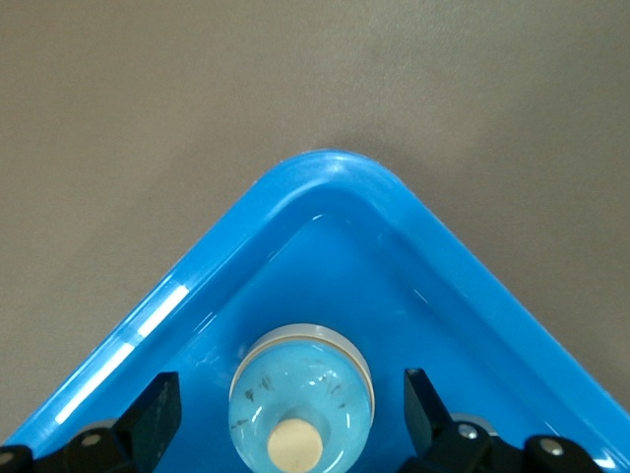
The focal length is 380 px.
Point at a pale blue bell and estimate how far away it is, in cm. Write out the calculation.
Position in the image: (302, 398)
Endpoints: (228, 398), (374, 398)
Size in the image = 374 - 228 = 146 px
True size ~ 6.0 cm
Distance from the camera = focal length * true size / size in the image = 380 * 6.0 / 146 = 15.6 cm
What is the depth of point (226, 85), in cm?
17.2
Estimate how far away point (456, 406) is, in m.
0.18
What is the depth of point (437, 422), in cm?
11.3
